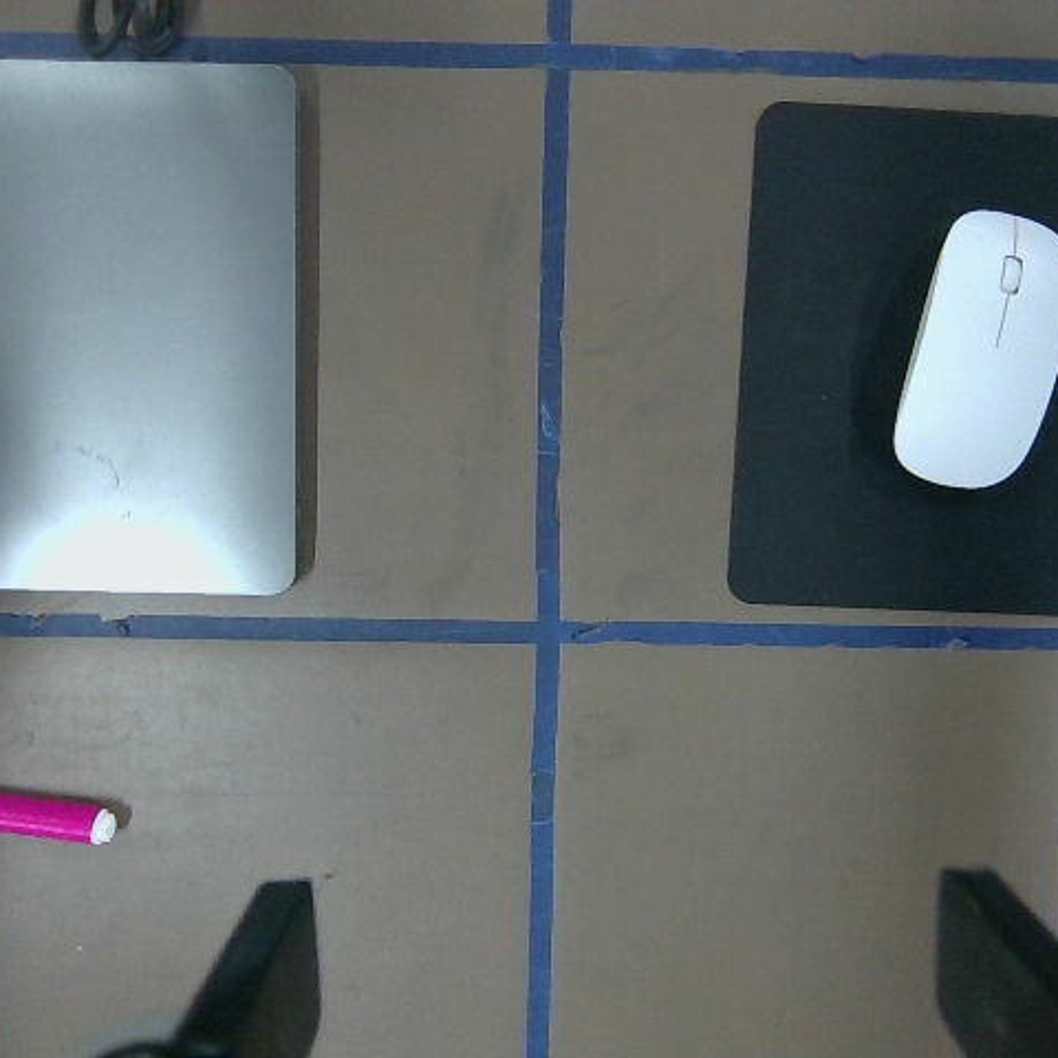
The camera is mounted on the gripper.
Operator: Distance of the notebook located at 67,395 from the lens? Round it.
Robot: 0.42 m
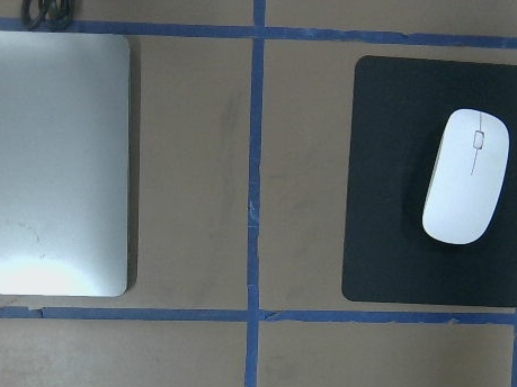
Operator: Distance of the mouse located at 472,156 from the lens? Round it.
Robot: 0.43 m
